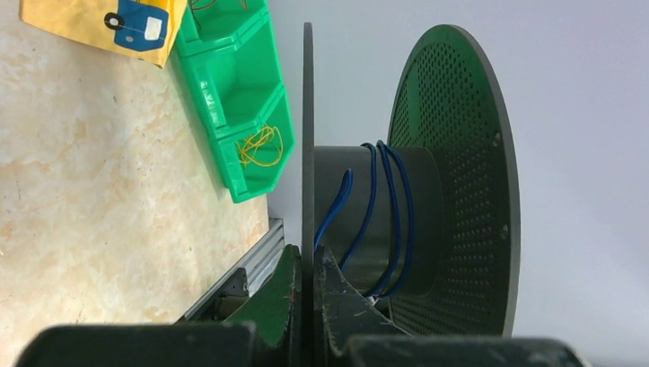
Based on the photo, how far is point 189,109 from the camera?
542mm

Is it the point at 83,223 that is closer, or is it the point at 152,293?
the point at 83,223

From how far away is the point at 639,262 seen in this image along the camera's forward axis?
28.55 inches

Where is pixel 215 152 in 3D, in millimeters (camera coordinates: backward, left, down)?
(-578, 164, -47)

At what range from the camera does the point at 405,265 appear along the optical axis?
174mm

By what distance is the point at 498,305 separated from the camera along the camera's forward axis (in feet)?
0.41

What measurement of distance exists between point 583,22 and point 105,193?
75.4 cm

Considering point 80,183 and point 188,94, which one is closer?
point 80,183

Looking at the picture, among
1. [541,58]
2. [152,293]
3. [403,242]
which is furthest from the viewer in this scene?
[541,58]

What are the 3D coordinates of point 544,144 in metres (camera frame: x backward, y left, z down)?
(-0.714, -0.396, -0.069)

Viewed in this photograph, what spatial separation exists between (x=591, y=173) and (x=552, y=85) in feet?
0.57

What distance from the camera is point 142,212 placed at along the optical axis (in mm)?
451

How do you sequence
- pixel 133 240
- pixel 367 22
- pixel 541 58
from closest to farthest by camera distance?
1. pixel 133 240
2. pixel 541 58
3. pixel 367 22

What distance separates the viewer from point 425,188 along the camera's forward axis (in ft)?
0.58

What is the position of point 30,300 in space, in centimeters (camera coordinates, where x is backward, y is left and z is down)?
(-32.0, 25.5, 10.1)

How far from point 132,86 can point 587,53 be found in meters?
0.70

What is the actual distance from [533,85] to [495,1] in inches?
6.26

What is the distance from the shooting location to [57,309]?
0.34 m

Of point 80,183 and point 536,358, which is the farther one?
point 80,183

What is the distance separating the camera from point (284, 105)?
688mm

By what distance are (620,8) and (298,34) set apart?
1.775 ft

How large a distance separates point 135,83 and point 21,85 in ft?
0.44

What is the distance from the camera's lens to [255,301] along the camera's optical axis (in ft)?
0.28
